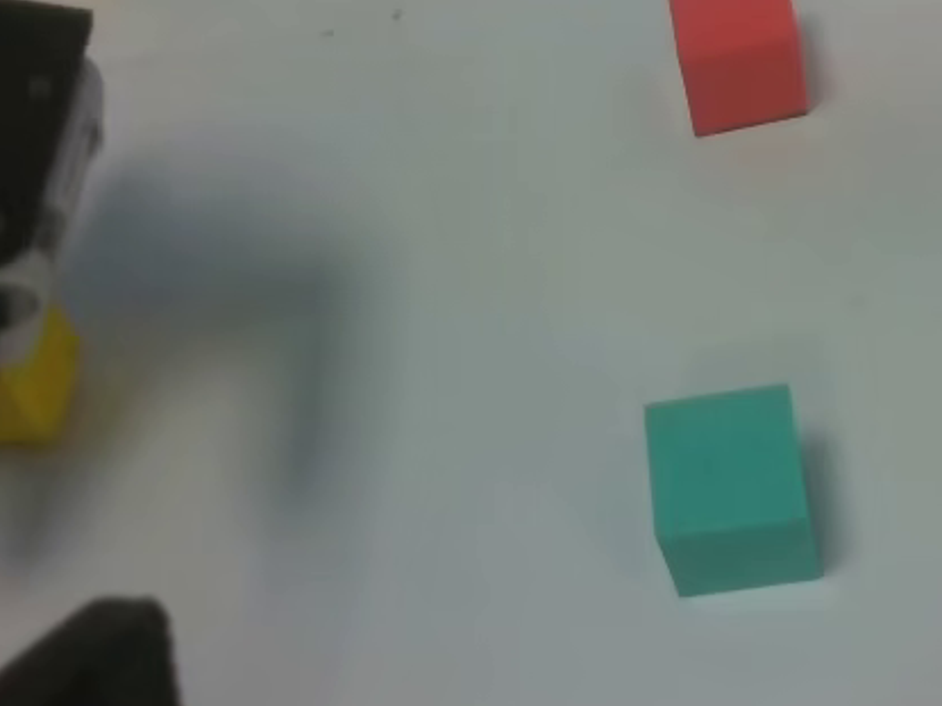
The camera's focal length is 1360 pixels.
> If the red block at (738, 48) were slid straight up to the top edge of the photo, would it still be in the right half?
yes
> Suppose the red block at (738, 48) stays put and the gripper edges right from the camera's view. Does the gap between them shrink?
yes
